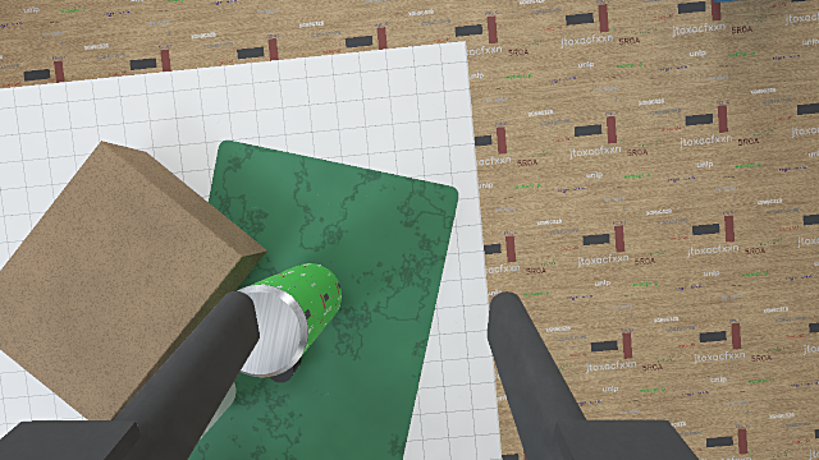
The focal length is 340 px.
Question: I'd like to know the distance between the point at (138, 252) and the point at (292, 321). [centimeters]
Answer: 18.0

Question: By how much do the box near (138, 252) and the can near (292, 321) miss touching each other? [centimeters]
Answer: 3.1

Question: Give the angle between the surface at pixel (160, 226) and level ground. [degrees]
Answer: 0

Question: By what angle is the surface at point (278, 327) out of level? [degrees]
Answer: 0

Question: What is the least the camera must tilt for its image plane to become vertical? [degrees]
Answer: 88

